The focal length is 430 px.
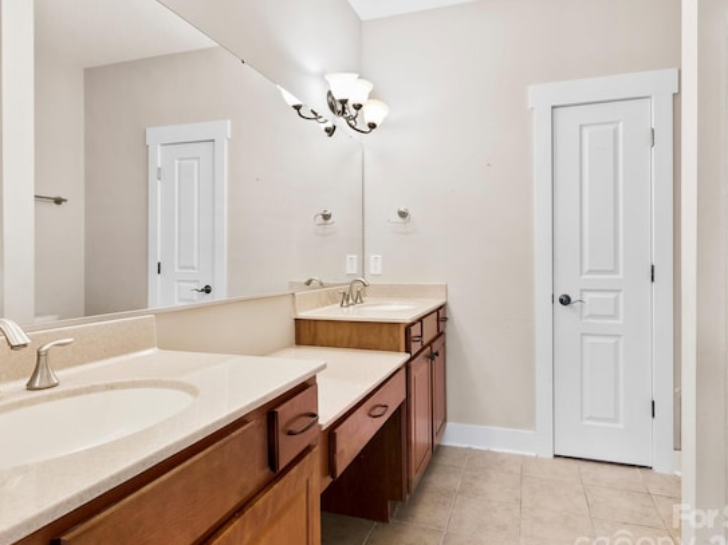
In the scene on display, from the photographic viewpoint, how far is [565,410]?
2.48 metres

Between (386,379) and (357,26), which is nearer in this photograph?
(386,379)

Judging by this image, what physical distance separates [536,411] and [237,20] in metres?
2.49

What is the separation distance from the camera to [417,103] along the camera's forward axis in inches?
108

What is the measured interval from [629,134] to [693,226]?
1.25 metres

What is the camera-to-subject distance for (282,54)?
198cm

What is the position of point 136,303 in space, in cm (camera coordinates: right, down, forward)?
(-63, 9, 124)

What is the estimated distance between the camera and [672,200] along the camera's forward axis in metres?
2.21

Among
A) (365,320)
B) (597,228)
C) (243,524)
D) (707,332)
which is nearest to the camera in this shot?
(243,524)

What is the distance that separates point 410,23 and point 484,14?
468mm

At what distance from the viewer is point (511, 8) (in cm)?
252

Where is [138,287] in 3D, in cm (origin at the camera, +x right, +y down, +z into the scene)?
(-63, 4, 125)

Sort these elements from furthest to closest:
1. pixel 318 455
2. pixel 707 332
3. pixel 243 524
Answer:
pixel 707 332, pixel 318 455, pixel 243 524

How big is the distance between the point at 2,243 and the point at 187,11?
0.95 m

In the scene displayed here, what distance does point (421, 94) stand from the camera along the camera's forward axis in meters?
2.72

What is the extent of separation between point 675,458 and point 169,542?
8.51 feet

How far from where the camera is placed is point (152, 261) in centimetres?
129

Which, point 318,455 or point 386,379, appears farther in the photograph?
point 386,379

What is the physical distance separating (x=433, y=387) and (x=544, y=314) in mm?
790

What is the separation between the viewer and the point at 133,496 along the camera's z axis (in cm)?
57

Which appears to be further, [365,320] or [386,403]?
[365,320]

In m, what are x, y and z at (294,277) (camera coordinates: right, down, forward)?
(-0.33, 0.02, 2.11)

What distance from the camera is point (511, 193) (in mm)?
2530
